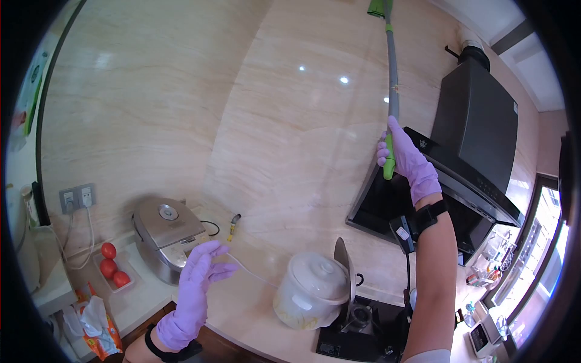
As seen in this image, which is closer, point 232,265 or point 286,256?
point 232,265

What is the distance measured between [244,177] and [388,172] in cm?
81.8

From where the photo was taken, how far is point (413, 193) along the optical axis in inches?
11.02

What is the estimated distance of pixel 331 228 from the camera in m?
0.92

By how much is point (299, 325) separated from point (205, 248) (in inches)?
22.16

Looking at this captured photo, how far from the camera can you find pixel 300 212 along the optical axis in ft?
3.09

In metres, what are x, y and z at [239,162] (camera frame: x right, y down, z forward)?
(-0.278, -0.086, 0.997)

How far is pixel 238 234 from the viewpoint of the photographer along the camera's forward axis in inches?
41.12

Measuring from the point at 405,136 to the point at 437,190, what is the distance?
0.12m

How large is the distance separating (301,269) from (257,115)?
2.500 ft

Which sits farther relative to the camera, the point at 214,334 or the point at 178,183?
the point at 178,183

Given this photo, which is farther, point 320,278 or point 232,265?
point 320,278

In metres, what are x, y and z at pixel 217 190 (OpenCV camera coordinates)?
(-0.439, 0.073, 1.072)

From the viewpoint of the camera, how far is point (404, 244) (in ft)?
0.85

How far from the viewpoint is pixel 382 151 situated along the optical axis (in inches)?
12.87

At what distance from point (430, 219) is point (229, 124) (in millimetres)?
1008

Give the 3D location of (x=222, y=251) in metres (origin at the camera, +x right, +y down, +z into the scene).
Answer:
(-0.107, 0.116, 0.267)

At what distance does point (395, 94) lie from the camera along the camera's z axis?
359 millimetres

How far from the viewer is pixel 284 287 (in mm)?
586

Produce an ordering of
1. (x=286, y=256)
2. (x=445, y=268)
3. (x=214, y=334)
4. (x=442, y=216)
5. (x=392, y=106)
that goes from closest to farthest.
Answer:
(x=445, y=268)
(x=442, y=216)
(x=392, y=106)
(x=214, y=334)
(x=286, y=256)

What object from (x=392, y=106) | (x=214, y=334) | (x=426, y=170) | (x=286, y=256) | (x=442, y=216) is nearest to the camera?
(x=442, y=216)

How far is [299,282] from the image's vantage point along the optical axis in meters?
0.56

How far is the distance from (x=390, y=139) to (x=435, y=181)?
0.410ft
